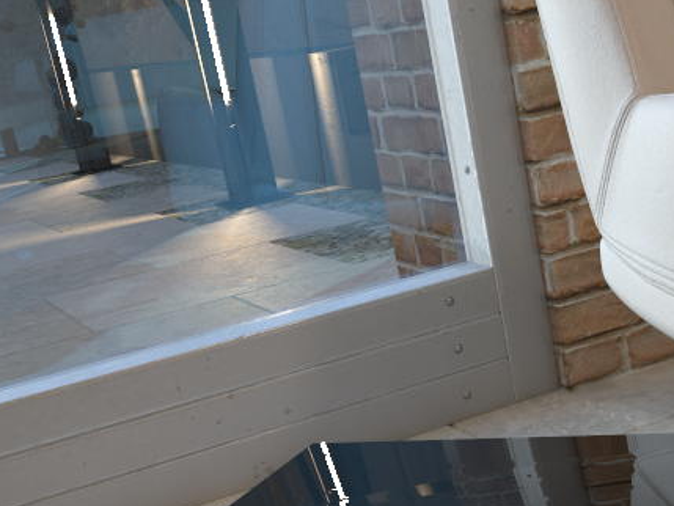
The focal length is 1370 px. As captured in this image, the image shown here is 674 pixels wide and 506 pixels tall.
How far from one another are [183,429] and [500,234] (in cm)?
58

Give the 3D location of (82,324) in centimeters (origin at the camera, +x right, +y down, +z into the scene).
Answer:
(-36, 11, 200)

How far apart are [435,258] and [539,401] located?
28 centimetres

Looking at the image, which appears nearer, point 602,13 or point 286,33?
point 602,13

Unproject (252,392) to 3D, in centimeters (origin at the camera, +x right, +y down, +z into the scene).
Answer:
(-12, 21, 204)

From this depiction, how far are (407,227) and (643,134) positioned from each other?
30.2 inches

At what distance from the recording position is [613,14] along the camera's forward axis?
1.51 meters

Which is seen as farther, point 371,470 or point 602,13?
point 602,13

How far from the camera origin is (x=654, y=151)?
141cm

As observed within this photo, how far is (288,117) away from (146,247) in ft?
0.93

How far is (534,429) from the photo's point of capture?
6.74 feet

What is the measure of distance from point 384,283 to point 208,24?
1.51 feet

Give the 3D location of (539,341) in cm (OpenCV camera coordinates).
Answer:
(33, 14, 221)

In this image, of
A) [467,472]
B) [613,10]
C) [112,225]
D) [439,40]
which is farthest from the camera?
[439,40]

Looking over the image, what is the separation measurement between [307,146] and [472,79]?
10.6 inches

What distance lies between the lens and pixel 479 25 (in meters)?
2.12

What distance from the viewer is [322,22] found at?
6.88 ft

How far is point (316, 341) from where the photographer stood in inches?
81.4

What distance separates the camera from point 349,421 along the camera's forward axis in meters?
2.10

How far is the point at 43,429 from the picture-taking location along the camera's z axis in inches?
76.1

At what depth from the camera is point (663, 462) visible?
0.86 m

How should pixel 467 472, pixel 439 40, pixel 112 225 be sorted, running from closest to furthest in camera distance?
1. pixel 467 472
2. pixel 112 225
3. pixel 439 40

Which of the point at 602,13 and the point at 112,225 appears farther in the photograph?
the point at 112,225
